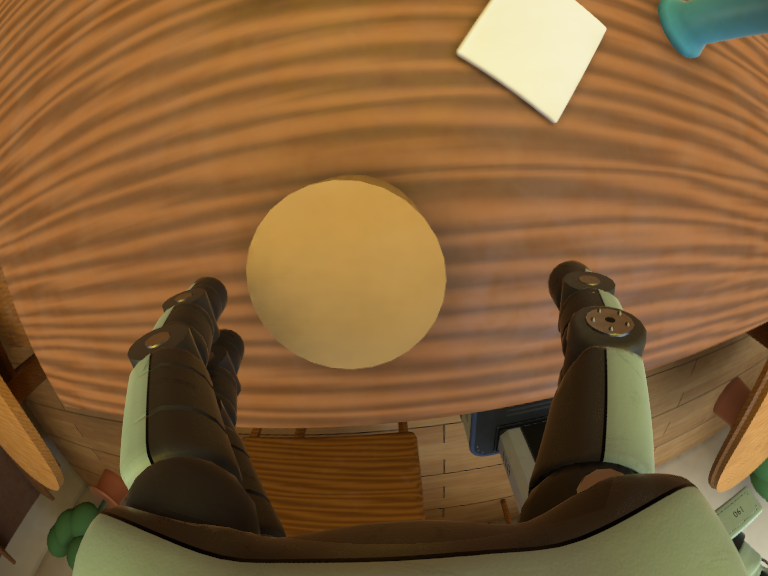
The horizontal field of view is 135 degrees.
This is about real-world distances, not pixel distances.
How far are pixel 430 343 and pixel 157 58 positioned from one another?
30.0 cm

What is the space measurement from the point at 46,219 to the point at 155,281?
0.539 ft

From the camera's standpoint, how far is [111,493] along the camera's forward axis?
1.537 metres

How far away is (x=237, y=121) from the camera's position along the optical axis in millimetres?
178

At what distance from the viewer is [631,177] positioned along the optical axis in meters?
0.189

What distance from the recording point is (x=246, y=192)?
0.644 feet

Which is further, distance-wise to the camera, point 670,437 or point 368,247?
point 670,437

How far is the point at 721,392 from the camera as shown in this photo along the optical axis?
1.416m

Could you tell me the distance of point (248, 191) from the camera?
7.72 inches

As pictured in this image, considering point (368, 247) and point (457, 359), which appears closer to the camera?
point (368, 247)

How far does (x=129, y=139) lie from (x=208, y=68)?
84 mm

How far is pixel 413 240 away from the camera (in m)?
0.149

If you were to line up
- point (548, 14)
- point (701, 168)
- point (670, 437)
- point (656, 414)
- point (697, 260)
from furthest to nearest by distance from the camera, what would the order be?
point (670, 437)
point (656, 414)
point (697, 260)
point (701, 168)
point (548, 14)

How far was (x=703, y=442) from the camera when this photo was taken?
1.636 m

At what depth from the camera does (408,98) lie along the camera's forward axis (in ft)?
0.575

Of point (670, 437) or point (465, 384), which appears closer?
point (465, 384)

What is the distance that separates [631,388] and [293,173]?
7.92 inches

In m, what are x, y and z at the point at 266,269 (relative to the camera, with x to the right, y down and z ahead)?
(-0.058, -0.009, 0.153)

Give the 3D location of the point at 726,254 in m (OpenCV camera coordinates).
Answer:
(0.367, -0.036, 0.209)

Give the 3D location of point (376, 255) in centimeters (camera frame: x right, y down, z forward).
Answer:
(-0.3, -1.5, 15.1)

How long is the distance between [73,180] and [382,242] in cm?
28.4

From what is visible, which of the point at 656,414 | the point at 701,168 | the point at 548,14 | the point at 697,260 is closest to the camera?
the point at 548,14

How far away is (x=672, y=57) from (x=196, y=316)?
373 mm
